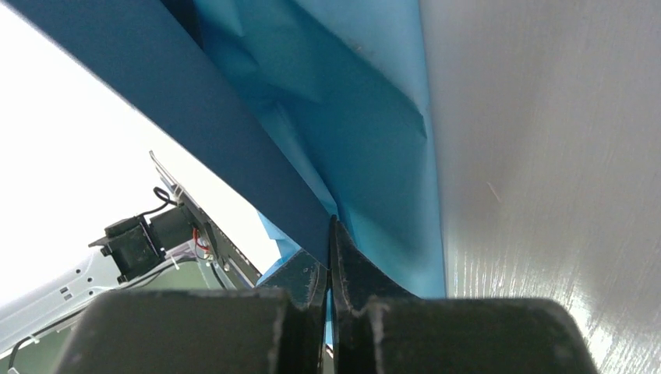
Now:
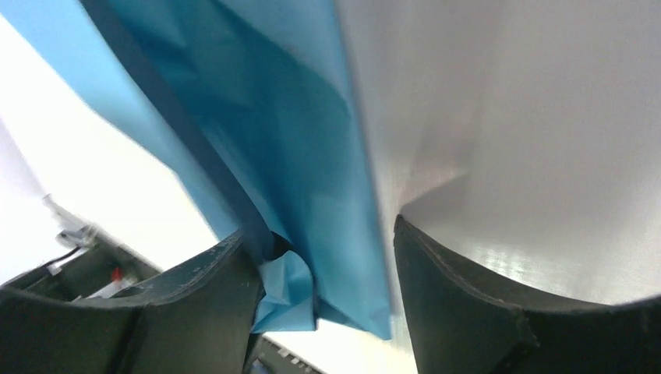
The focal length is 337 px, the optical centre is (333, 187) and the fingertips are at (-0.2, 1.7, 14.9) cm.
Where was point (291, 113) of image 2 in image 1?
[358, 113]
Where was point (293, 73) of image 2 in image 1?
[363, 74]
